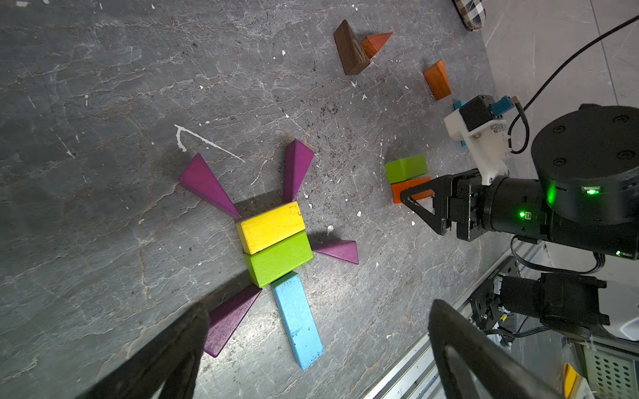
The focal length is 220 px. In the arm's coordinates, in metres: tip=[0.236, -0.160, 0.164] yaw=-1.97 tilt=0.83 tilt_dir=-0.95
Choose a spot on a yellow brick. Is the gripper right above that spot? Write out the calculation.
Yellow brick: at (263, 230)
Spot straight below the gripper: (247, 275)
Error right in the image ≈ 0.007 m
Error up in the image ≈ 0.039 m
Image right, in the arm's axes = (cos(yaw), sin(yaw)) = (cos(-1.97), sin(-1.97)) = (-0.389, -0.921)
Image up, in the arm's axes = (-sin(yaw), cos(yaw)) = (0.921, -0.389)
Move = error right · image right + error up · image up = 0.007 · (-0.389, -0.921) + 0.039 · (0.921, -0.389) = (0.033, -0.022) m
Target = tip + move = (0.236, -0.160) + (0.033, -0.022) = (0.269, -0.182) m
Length of the move = √(0.033² + (-0.022)²) = 0.040 m
Lined up (within 0.02 m)? 0.040 ≥ 0.02, so no
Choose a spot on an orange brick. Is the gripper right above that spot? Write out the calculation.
Orange brick: at (400, 186)
Spot straight below the gripper: (247, 275)
Error right in the image ≈ 0.215 m
Error up in the image ≈ 0.105 m
Image right, in the arm's axes = (cos(yaw), sin(yaw)) = (cos(-1.97), sin(-1.97)) = (-0.389, -0.921)
Image up, in the arm's axes = (-sin(yaw), cos(yaw)) = (0.921, -0.389)
Move = error right · image right + error up · image up = 0.215 · (-0.389, -0.921) + 0.105 · (0.921, -0.389) = (0.013, -0.239) m
Target = tip + move = (0.236, -0.160) + (0.013, -0.239) = (0.249, -0.399) m
Length of the move = √(0.013² + (-0.239)²) = 0.239 m
Lined up (within 0.02 m)? 0.239 ≥ 0.02, so no
